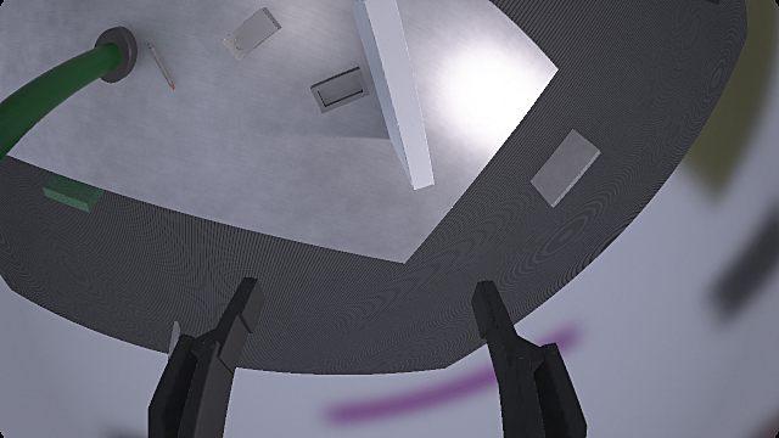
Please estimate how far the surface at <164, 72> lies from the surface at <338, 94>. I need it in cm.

28 cm

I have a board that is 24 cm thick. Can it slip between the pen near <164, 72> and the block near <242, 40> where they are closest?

No

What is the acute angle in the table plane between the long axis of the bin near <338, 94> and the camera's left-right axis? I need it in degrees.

17 degrees

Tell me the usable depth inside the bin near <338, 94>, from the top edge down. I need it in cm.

1 cm

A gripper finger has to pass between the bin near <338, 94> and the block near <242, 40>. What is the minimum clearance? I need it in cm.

10 cm

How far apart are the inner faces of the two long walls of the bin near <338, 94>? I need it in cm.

3 cm

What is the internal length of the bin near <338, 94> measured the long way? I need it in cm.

6 cm

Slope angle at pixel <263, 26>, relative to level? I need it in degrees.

0 degrees

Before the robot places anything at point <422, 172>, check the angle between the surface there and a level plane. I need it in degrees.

0 degrees

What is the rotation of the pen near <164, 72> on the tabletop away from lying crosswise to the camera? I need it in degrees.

75 degrees

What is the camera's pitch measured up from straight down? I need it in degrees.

45 degrees

